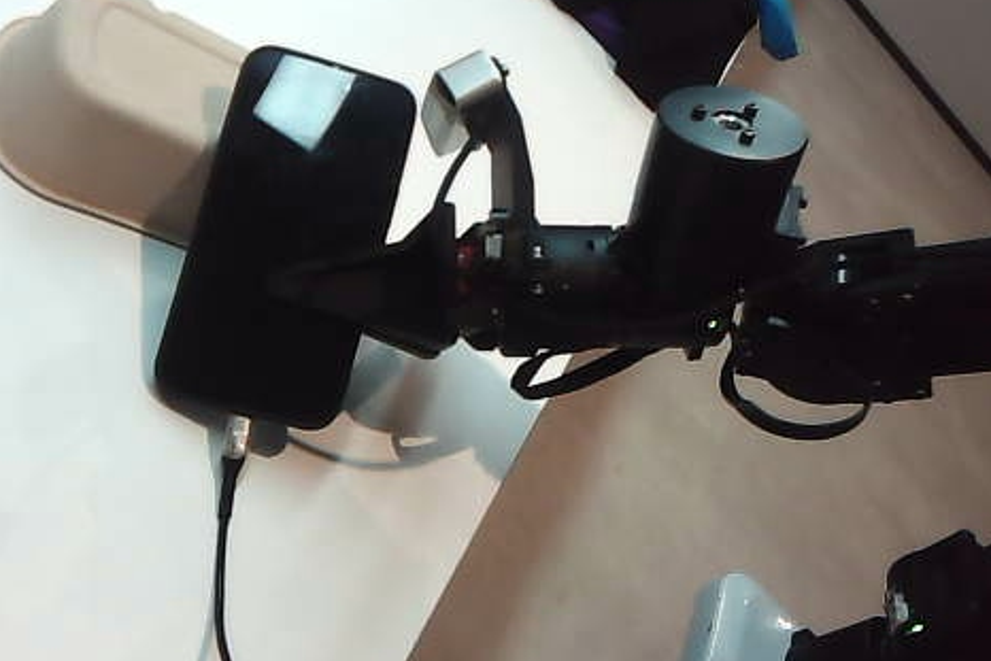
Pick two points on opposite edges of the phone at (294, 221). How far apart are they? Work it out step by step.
True size ≈ 17.7 cm
Edge pixels: (240, 413), (339, 65)
Apparent size = sqrt((339 - 240)^2 + (413 - 65)^2) = 362 px
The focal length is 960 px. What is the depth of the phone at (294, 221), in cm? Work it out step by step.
Depth = focal length * true size / apparent size = 960 * 17.7 / 362 = 46.9 cm
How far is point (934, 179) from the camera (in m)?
3.43
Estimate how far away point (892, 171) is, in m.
3.17
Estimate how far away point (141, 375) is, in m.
0.42
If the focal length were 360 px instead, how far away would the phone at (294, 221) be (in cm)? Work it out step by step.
Depth = focal length * true size / apparent size = 360 * 17.7 / 362 = 17.6 cm
